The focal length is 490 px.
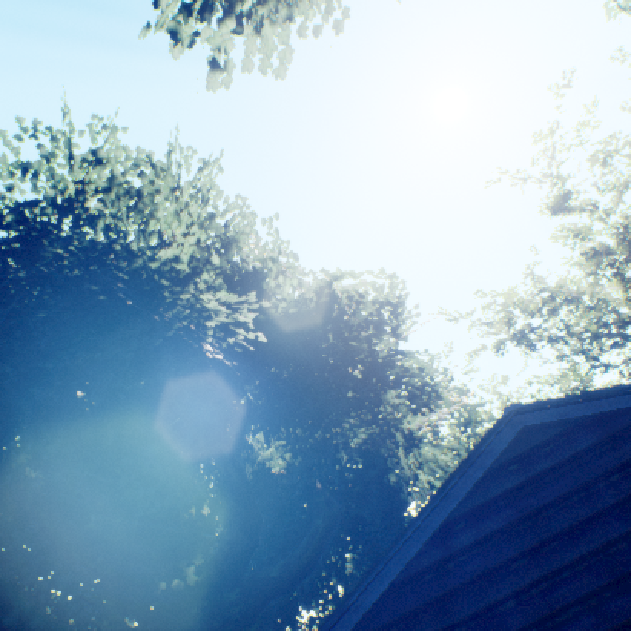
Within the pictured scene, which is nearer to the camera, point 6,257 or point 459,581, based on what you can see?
point 459,581

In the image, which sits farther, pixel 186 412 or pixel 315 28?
pixel 186 412

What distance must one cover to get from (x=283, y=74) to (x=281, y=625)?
23.0 m

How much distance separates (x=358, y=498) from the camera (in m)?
24.3

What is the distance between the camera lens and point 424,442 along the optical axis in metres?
19.1

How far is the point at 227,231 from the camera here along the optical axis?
16.5 metres

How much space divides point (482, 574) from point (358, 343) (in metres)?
15.6

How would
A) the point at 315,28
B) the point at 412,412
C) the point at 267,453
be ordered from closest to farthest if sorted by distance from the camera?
the point at 315,28 → the point at 412,412 → the point at 267,453

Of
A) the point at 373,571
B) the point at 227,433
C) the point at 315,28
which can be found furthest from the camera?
the point at 227,433

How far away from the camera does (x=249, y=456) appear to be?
2358 centimetres

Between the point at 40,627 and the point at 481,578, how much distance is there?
19468 mm

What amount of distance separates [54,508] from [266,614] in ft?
37.0

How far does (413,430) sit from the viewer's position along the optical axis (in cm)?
1949

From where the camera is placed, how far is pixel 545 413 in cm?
534

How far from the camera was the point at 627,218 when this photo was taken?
2812 centimetres

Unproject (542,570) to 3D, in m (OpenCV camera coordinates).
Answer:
(2.17, 2.50, 4.95)

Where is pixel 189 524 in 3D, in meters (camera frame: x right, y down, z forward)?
(-4.60, 7.57, 16.83)

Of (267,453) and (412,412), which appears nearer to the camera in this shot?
(412,412)

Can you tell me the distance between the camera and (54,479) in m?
15.0

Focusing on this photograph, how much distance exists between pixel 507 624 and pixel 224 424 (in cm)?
1464

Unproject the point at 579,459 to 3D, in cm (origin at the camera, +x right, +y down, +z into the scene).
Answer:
(274, 155, 550)

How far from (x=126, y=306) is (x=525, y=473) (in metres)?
9.55

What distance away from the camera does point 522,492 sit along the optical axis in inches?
213
